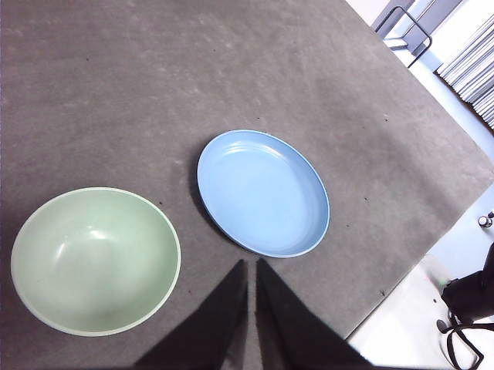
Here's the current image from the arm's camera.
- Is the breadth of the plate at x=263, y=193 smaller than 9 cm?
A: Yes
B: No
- B
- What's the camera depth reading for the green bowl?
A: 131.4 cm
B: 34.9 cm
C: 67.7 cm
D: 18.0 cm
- B
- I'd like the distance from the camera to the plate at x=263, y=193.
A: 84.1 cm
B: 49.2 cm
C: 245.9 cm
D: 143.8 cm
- B
